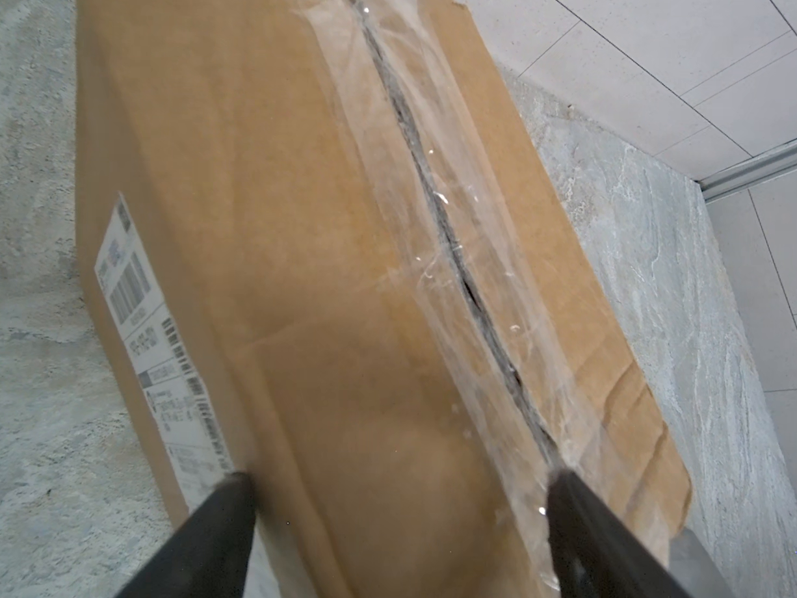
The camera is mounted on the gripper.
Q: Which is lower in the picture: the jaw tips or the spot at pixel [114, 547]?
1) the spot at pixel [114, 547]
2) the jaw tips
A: 1
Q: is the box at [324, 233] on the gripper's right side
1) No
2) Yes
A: 1
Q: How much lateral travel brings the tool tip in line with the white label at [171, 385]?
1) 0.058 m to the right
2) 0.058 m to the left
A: 2
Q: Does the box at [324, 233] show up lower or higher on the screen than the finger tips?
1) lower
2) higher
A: 2
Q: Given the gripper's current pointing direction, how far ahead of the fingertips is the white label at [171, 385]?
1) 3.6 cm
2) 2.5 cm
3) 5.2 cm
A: 2
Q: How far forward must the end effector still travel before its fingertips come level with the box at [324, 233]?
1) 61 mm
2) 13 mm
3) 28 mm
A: 3
